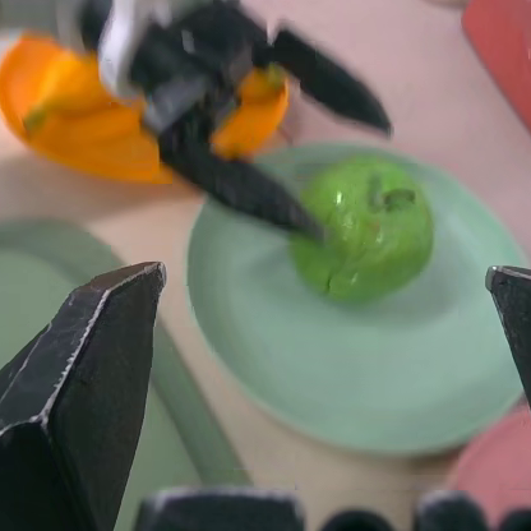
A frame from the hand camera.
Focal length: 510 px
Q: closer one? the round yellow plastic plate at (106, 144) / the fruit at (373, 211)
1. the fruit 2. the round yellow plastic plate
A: 1. the fruit
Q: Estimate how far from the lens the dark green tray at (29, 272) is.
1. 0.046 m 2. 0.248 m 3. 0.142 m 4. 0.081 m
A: 2. 0.248 m
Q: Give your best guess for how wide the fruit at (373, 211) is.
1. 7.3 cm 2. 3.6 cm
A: 1. 7.3 cm
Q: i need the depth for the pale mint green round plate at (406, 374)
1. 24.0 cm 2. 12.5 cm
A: 1. 24.0 cm
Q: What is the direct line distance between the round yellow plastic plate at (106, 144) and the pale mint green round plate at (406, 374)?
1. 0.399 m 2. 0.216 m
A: 2. 0.216 m
